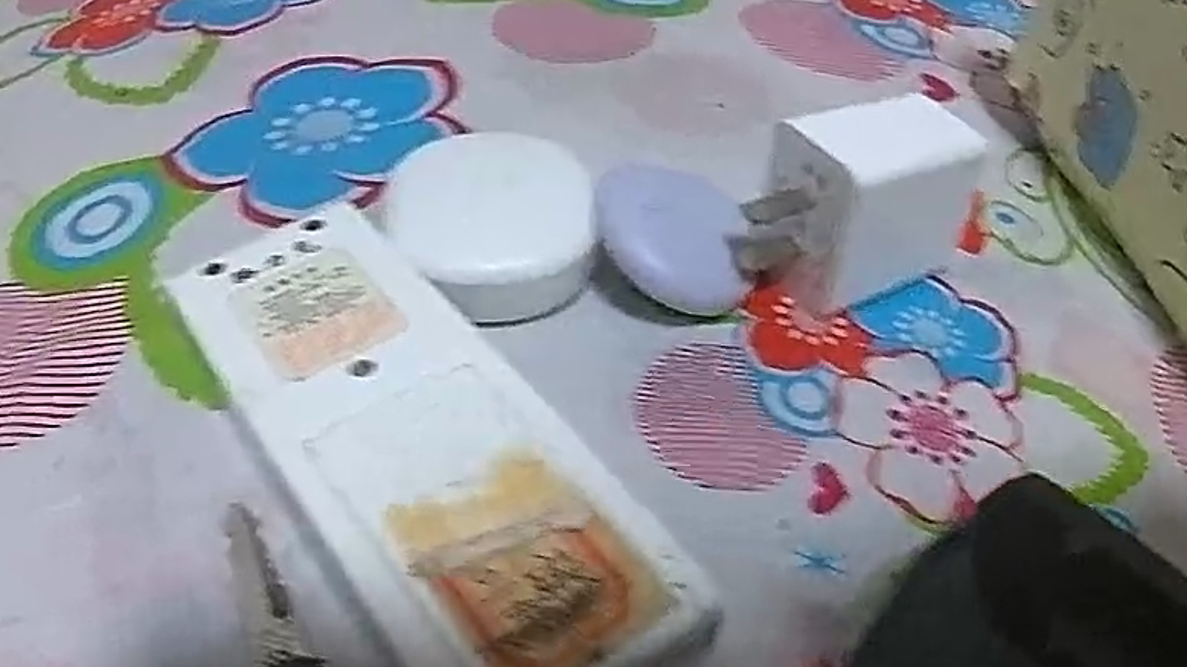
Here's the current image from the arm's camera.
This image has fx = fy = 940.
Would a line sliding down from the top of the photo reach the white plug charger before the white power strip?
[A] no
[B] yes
[B]
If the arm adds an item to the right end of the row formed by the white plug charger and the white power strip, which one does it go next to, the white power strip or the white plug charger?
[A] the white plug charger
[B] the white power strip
[A]
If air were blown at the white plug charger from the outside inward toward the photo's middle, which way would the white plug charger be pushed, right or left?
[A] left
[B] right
[A]
